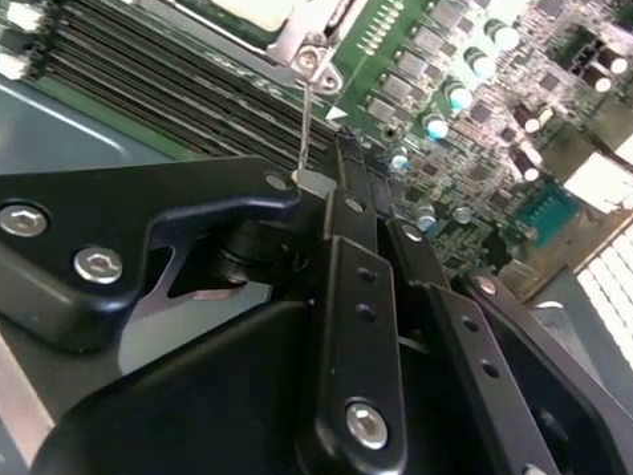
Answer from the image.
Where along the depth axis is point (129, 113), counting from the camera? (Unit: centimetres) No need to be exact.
Around 21 centimetres
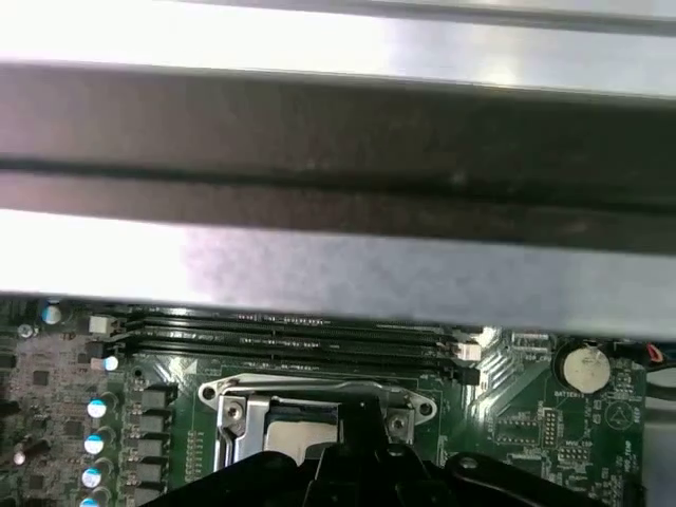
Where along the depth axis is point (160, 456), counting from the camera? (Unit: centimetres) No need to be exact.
Around 18 centimetres
